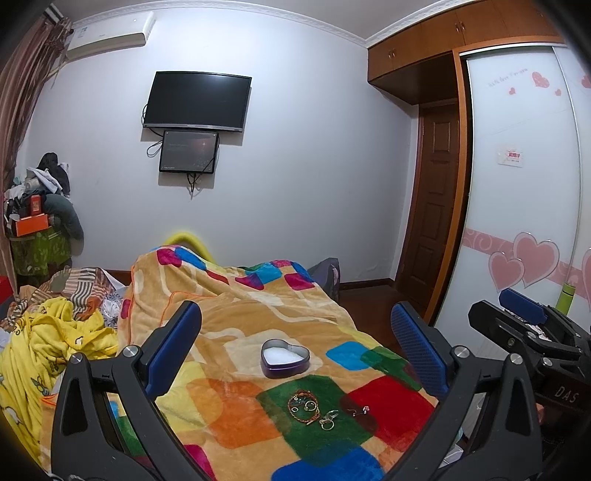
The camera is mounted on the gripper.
The small earring located at [366, 409] sits 29 cm from the camera.
The real-world distance between the bright blanket located at [229, 399] and the surface at [356, 281] is approximately 207 cm.
The picture puts the bright blanket located at [229, 399] at a depth of 27 cm.
Seen from the camera, the heart tin located at [285, 358] lies further off than the surface at [241, 379] by about 6 cm.
How much farther the surface at [400, 163] is than the surface at [107, 313] from the camera: 151 cm.
